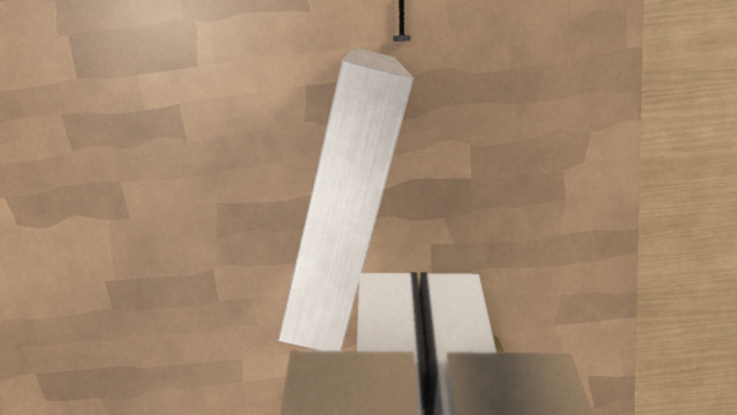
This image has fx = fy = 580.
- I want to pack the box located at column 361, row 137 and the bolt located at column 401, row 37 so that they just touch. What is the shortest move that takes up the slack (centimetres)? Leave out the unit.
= 1.2
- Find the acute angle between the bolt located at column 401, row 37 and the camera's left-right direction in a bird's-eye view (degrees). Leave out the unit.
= 89
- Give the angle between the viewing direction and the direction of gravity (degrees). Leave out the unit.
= 17
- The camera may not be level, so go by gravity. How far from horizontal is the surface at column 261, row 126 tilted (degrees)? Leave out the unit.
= 0
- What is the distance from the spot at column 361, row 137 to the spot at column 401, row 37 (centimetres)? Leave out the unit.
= 22.5
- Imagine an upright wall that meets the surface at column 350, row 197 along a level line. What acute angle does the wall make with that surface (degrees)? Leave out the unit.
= 90
